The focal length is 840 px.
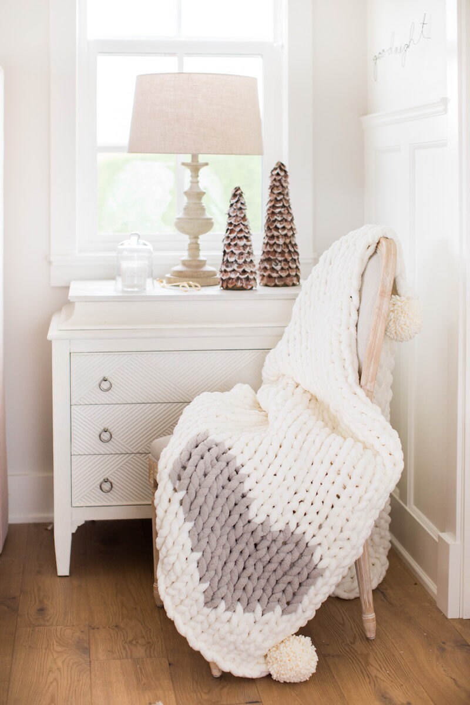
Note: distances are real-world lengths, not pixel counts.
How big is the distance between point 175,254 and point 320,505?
127cm

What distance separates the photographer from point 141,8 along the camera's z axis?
2.88 m

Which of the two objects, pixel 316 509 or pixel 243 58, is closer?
pixel 316 509

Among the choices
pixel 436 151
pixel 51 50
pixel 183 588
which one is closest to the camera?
pixel 183 588

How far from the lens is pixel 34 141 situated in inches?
109

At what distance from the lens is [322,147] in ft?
9.55

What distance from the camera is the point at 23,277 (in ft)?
9.31

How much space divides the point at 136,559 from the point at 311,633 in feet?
2.31

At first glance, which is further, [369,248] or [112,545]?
[112,545]

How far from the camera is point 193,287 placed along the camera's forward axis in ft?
8.52

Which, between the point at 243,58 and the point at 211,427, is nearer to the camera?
the point at 211,427

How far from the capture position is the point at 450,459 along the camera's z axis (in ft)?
7.27

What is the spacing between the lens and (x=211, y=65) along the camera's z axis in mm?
2941

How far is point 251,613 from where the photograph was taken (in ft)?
6.30

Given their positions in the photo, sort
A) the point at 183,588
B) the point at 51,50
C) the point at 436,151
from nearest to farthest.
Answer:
the point at 183,588, the point at 436,151, the point at 51,50

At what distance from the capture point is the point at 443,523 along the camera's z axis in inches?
91.2

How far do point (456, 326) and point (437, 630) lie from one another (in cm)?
78

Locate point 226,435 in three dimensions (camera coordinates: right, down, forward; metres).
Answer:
(-0.02, 0.20, 2.02)

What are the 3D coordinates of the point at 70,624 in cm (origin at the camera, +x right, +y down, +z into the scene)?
(-43, 72, 220)

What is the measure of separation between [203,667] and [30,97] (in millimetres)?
1863

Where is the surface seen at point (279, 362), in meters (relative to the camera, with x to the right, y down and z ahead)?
(0.12, 0.03, 2.30)

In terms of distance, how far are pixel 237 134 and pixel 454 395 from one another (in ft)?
3.24

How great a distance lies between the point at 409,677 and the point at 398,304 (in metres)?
0.89
